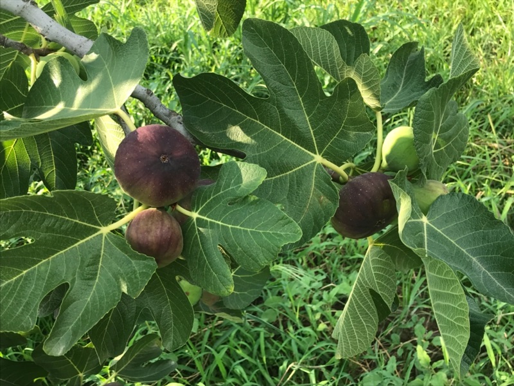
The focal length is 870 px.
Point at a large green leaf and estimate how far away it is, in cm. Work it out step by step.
Location: (281, 123)
Opposite edges: (243, 24), (337, 202)
Apparent span = √((337 - 243)² + (202 - 24)²) = 201 px
Real span ≈ 12.9 cm
Depth = focal length × real span / apparent span = 870 × 12.9 / 201 = 55.8 cm
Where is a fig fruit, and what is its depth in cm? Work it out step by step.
Location: (157, 165)
Opposite edges: (116, 152), (198, 178)
Apparent span = √((198 - 116)² + (178 - 152)²) = 86 px
Real span ≈ 5.1 cm
Depth = focal length × real span / apparent span = 870 × 5.1 / 86 = 51.6 cm
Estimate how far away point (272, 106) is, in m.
0.567
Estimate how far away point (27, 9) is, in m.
0.586
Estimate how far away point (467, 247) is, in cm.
55.4
